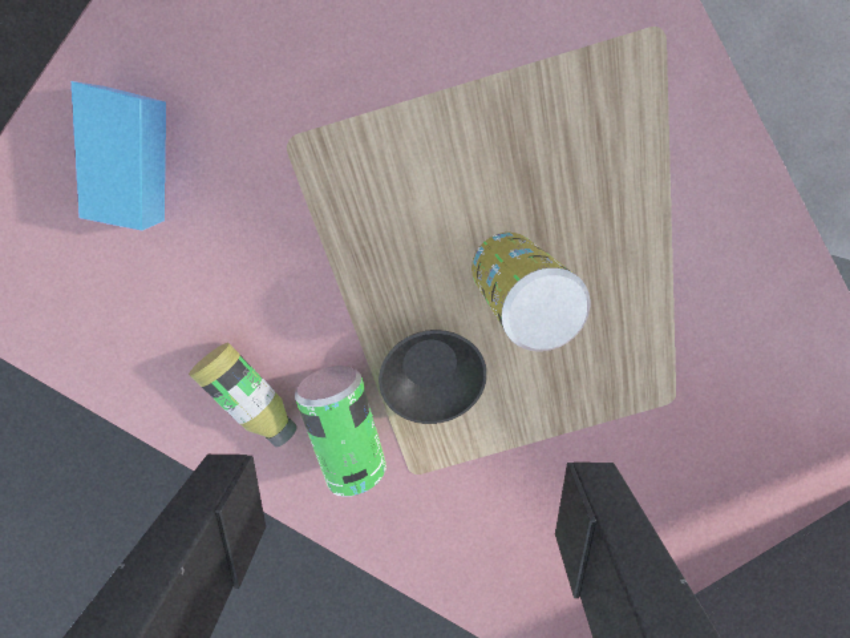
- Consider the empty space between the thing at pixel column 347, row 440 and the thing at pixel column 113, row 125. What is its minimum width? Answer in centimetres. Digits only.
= 18.7
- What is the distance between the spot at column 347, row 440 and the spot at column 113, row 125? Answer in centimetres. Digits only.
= 31.3
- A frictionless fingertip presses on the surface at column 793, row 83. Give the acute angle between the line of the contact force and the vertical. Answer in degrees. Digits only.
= 90
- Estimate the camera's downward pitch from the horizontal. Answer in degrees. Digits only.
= 65
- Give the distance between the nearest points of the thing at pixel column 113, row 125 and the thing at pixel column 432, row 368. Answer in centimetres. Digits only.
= 22.5
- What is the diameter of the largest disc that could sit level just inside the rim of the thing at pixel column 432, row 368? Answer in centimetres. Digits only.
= 10.1
